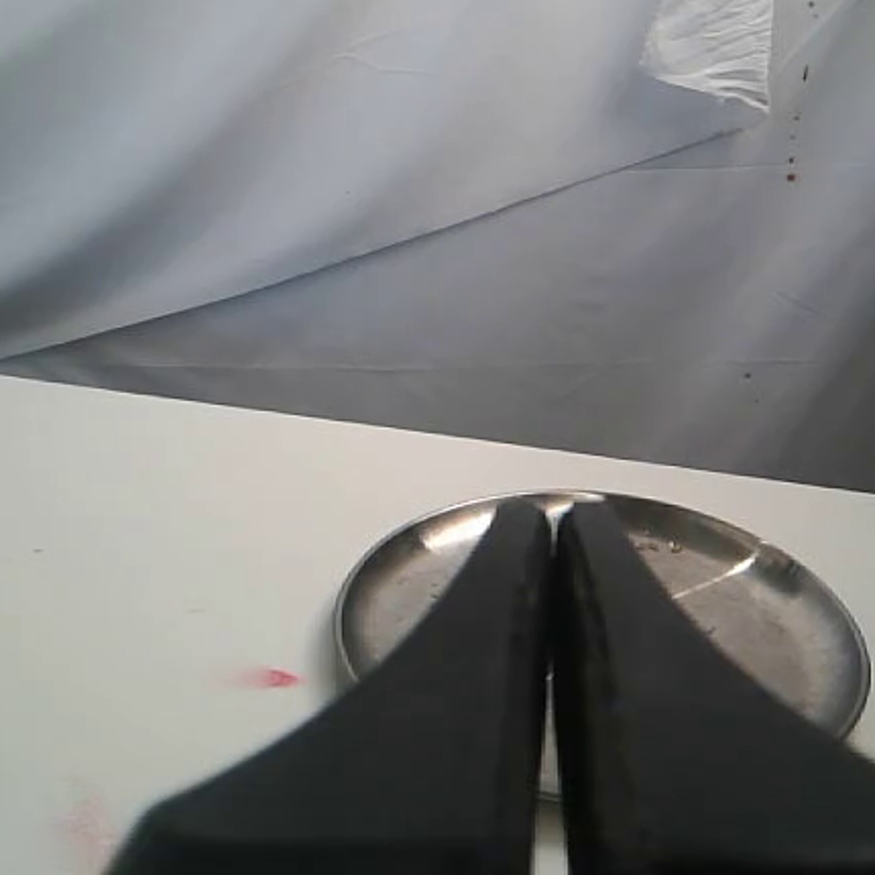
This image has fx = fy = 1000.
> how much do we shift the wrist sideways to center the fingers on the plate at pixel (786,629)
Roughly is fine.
13 cm to the right
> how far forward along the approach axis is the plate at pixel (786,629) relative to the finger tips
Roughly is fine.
34 cm
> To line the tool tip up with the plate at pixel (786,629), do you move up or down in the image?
Down
